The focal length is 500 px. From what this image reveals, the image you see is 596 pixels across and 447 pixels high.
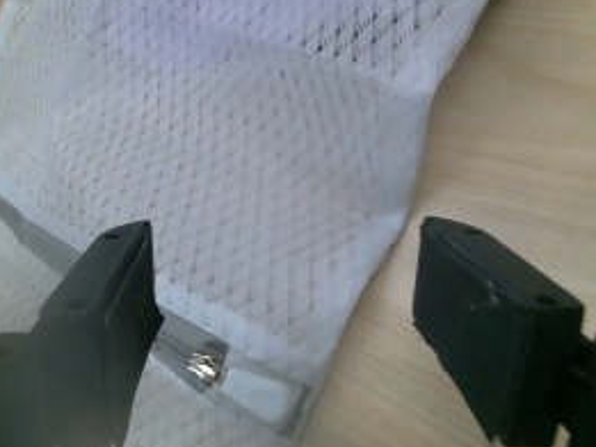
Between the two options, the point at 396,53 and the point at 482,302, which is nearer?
the point at 482,302

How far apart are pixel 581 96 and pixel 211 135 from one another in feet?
0.384

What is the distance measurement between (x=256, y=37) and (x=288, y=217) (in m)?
0.068

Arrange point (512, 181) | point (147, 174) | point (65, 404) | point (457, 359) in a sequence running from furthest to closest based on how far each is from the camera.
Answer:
point (147, 174) > point (512, 181) > point (457, 359) > point (65, 404)

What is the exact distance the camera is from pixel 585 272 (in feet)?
0.437

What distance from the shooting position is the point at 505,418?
0.258ft

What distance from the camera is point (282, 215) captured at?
16.3 centimetres

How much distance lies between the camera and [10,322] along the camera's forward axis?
196mm

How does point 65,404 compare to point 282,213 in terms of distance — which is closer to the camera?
point 65,404

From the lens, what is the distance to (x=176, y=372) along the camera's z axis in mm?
160

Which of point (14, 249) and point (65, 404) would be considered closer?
point (65, 404)

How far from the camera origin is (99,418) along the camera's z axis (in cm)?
7.3

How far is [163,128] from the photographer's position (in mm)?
196

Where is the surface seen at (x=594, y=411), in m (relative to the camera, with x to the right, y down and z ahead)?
(0.039, 0.025, 0.070)

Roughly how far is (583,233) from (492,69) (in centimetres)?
5.8

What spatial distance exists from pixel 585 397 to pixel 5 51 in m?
0.321

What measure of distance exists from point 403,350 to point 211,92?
11.5 centimetres

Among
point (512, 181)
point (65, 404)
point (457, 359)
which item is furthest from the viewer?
point (512, 181)

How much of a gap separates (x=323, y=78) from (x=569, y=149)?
74mm

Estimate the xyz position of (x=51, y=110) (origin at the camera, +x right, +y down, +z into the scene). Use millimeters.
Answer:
(-123, -56, 234)

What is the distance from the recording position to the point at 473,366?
0.285ft

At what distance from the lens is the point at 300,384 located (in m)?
0.144

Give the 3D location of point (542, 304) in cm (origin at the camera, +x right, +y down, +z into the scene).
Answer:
(3.4, 1.1, 7.4)
